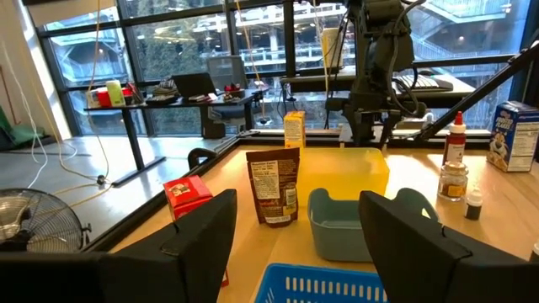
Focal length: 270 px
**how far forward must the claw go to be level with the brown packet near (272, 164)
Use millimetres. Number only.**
277

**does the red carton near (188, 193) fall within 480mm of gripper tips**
Yes

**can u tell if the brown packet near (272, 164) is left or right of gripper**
left

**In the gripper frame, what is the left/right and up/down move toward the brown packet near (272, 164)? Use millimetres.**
left 11, down 96

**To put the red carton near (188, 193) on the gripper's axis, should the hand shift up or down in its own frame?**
down

